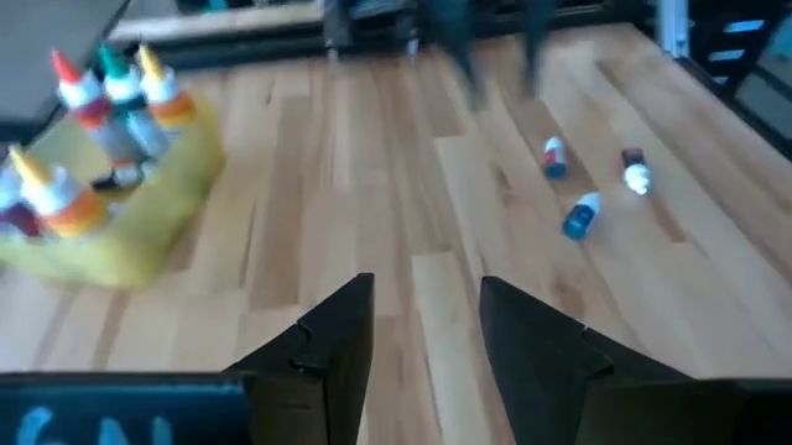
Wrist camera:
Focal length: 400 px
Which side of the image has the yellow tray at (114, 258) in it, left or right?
Left.
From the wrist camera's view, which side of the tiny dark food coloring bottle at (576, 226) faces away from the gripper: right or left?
Right.
